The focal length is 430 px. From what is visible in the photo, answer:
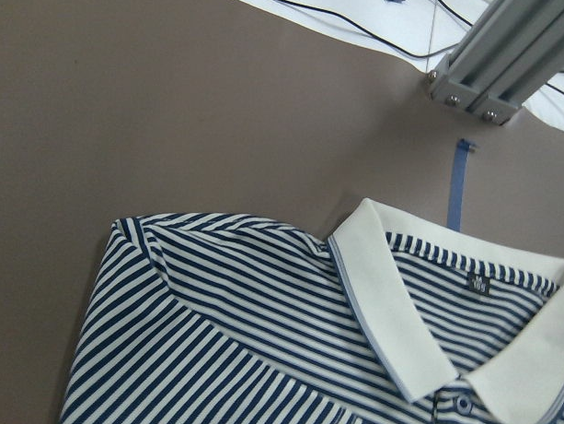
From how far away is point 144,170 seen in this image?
0.853 feet

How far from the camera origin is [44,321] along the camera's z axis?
0.693ft

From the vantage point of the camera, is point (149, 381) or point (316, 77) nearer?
point (149, 381)

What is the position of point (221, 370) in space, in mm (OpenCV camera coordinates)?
(-31, 80, 217)

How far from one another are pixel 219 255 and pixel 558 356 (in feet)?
0.715

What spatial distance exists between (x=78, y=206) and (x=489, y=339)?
259 millimetres

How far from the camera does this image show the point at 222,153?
278 mm

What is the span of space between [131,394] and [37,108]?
179mm

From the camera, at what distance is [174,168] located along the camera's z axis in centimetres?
26.5

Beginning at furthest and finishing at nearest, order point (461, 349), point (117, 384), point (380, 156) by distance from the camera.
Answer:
point (380, 156), point (461, 349), point (117, 384)

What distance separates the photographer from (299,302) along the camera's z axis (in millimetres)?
246

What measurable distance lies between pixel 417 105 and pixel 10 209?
28.9 cm

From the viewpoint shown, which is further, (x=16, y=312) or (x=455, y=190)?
(x=455, y=190)

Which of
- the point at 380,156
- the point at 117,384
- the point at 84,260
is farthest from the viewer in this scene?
the point at 380,156

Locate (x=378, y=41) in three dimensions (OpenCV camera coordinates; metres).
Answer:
(0.119, -0.211, 0.530)

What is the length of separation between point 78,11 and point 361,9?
368 mm

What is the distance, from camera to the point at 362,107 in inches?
12.83

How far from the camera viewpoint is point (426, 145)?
12.76 inches

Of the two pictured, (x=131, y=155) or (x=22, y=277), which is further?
(x=131, y=155)

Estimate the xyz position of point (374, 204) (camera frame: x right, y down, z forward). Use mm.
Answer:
(59, -5, 276)

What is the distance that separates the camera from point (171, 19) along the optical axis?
31.9 centimetres

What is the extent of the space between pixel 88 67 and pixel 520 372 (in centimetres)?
33.3

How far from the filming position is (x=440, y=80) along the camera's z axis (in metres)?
0.331
